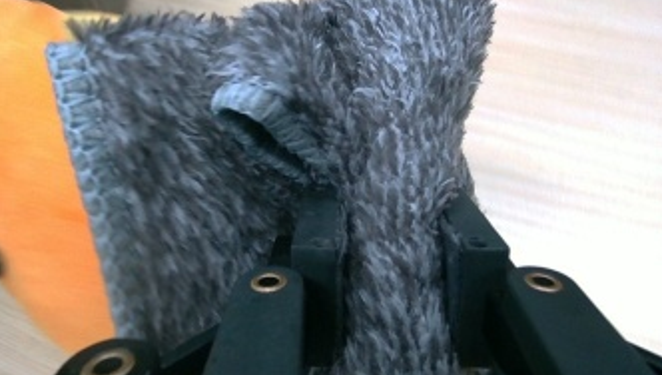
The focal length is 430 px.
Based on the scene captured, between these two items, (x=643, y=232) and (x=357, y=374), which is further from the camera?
(x=643, y=232)

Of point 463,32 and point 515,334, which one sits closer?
point 515,334

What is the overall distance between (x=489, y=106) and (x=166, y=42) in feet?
0.660

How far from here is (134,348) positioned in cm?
6.4

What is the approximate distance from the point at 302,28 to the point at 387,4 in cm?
2.0

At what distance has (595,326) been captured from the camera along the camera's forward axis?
6.0cm

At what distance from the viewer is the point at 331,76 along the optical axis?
95mm

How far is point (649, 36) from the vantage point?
27.7cm

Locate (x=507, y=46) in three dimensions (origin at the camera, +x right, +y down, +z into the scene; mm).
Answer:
(116, -92, 279)

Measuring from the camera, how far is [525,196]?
0.212 meters

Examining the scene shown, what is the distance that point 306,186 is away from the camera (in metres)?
0.097

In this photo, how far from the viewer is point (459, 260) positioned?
0.076 metres

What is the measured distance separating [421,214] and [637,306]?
0.153 meters

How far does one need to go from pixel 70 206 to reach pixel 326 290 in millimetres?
70

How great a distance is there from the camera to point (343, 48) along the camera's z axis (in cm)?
9.6

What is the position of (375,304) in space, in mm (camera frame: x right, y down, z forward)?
(8, 21, 79)

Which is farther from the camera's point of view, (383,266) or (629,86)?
(629,86)
